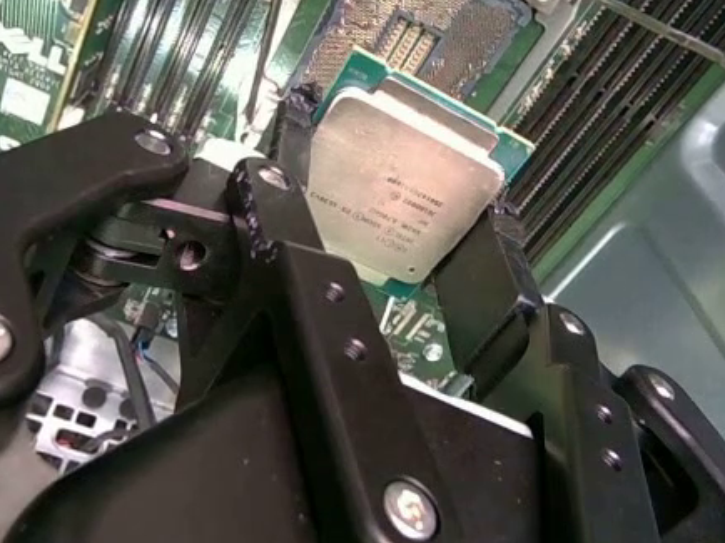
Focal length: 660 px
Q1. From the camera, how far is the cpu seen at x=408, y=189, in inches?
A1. Looks like 6 in.

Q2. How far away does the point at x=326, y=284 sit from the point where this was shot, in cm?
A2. 9 cm from the camera.

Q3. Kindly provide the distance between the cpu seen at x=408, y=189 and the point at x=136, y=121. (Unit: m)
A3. I get 0.06 m.

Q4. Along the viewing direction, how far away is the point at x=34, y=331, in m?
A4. Roughly 0.07 m from the viewpoint.

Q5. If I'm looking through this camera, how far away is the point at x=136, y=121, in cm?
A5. It's about 11 cm away.

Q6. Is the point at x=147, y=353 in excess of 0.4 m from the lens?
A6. no

